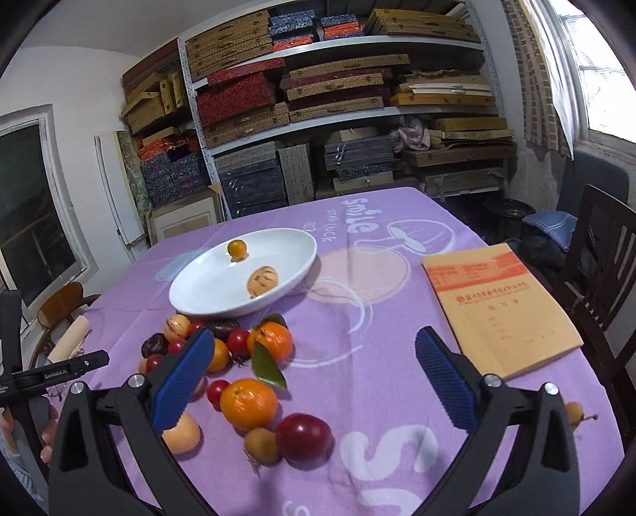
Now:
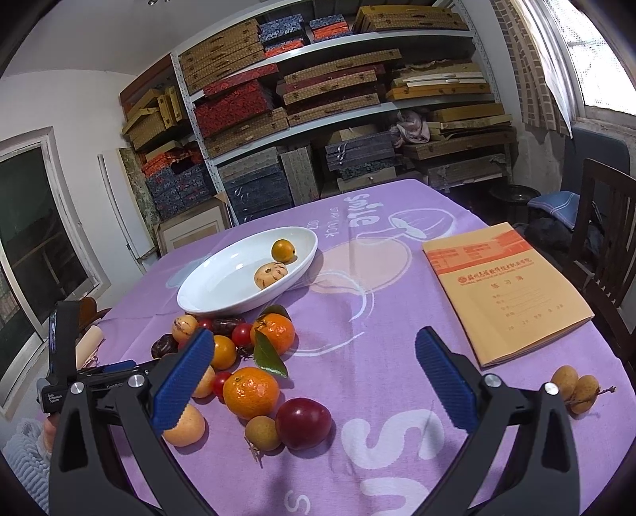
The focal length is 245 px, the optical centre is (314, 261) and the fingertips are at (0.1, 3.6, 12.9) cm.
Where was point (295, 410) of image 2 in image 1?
[296, 426]
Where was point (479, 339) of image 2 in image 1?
[474, 360]
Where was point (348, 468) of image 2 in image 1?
[346, 480]
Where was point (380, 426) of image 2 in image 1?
[378, 440]
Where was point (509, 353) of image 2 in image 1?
[503, 375]
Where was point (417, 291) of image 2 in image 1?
[415, 307]
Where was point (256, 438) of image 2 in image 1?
[255, 450]
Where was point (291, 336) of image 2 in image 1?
[288, 345]
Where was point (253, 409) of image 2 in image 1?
[251, 421]
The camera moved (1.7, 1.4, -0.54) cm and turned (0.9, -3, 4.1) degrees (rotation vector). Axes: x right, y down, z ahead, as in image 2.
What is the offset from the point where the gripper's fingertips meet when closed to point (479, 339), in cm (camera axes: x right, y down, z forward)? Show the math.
In image 1: (474, 360)
Lens distortion: too large to triangulate
Depth by eye ~ 16.9 cm
Right of the camera ~ 14.4 cm
Down from the camera ~ 6.8 cm
From the fingertips = (right, down, depth) - fingertips = (14.4, 6.8, 16.9) - (0.1, 3.6, 12.9) = (14.3, 3.2, 4.0) cm
Is that point where the fingertips would close? no
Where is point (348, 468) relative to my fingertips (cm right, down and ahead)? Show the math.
In image 1: (346, 480)
Lens distortion: too large to triangulate
Depth by eye ~ 12.2 cm
Right of the camera ~ 2.3 cm
Down from the camera ~ 14.3 cm
From the fingertips = (right, down, depth) - fingertips = (2.3, 14.3, 12.2) - (0.1, 3.6, 12.9) = (2.2, 10.7, -0.7) cm
Is that point where the fingertips would close? no
